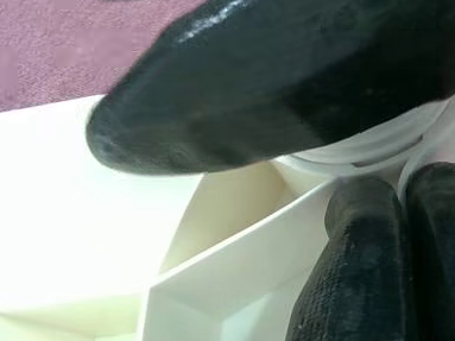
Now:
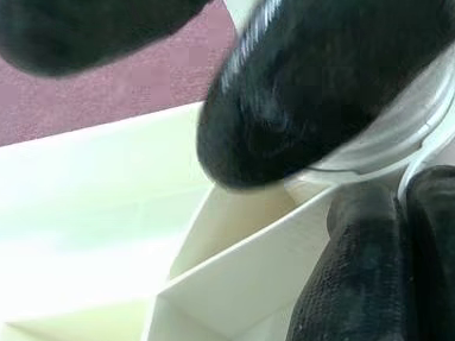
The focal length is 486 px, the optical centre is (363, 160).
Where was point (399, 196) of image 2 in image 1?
moved
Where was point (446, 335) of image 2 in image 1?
on the gripper
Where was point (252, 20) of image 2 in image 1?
moved
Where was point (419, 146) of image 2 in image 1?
moved
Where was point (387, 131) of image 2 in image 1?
moved
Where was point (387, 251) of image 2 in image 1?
on the gripper
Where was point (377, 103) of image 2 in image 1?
on the gripper
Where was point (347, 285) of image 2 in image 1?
on the gripper
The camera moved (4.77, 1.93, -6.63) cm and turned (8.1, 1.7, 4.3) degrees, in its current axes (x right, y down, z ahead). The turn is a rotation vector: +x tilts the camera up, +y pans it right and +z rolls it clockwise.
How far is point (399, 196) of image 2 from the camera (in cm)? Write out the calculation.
In image 1: it moved, so can't triangulate
Depth ≈ 9.3 cm
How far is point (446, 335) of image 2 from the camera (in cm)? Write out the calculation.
In image 1: it moves with the camera, so can't triangulate
Depth ≈ 5.7 cm
